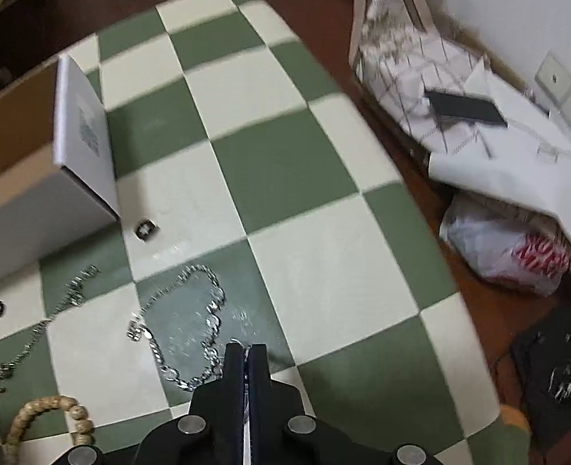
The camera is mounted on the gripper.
### Which object, the point at (167, 350) or the point at (468, 258), has more distance to the camera?
the point at (468, 258)

### Less than 1000 millimeters between the lens and the point at (419, 192)? Yes or no?
yes

### Depth to the point at (475, 98), please.
approx. 562 millimeters

